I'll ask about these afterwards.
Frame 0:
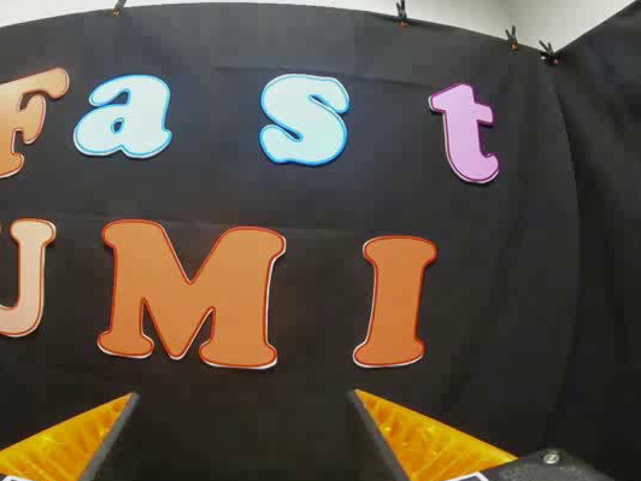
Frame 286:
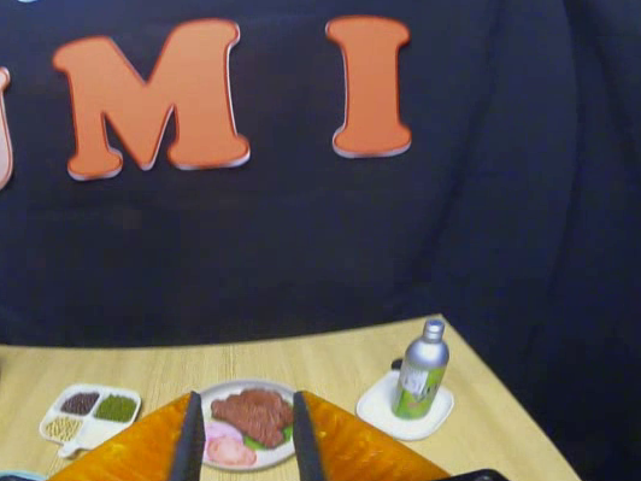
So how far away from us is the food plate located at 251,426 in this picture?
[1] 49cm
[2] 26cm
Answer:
[1]
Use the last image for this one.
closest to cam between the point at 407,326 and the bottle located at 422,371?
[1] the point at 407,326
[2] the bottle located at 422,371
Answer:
[2]
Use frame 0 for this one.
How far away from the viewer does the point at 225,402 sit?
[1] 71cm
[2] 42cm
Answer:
[1]
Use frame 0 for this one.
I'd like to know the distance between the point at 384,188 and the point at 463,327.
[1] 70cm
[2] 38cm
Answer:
[2]
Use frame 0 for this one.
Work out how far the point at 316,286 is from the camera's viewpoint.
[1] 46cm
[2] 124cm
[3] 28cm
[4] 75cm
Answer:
[4]
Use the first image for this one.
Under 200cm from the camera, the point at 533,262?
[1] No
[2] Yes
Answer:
[2]
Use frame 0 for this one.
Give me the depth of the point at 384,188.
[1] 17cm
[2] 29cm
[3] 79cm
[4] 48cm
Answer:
[3]
